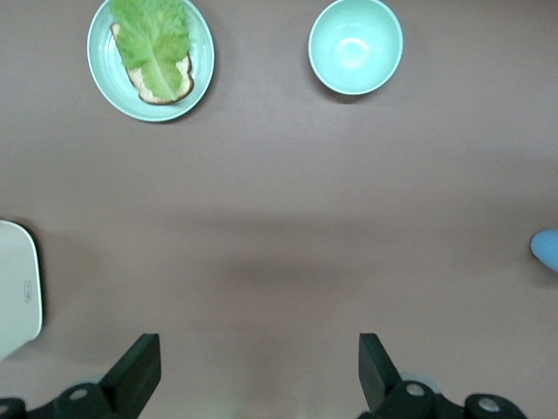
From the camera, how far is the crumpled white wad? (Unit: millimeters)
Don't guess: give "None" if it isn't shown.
None
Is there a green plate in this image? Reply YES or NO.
YES
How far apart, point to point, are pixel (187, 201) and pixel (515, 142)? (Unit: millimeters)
563
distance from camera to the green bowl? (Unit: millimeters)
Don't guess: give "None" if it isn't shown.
522
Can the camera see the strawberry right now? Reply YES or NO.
NO
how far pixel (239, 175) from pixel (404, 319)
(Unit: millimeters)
400
